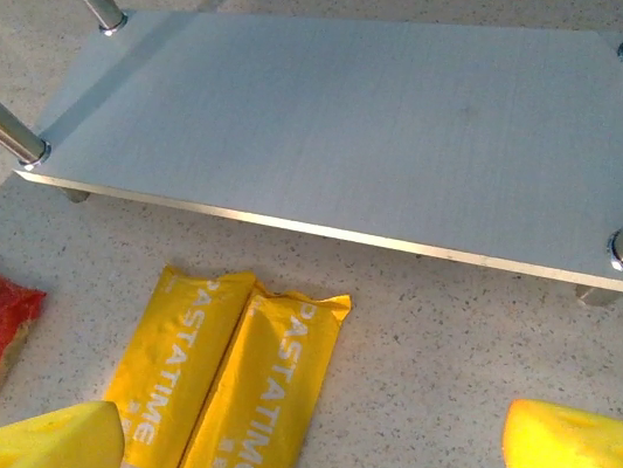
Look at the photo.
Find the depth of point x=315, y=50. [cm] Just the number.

39.0

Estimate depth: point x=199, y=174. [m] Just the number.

0.355

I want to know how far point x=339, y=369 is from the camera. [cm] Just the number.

33.4

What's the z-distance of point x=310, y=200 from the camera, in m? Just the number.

0.327

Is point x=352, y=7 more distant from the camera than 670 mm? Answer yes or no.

No.

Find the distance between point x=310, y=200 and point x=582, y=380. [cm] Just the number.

22.1

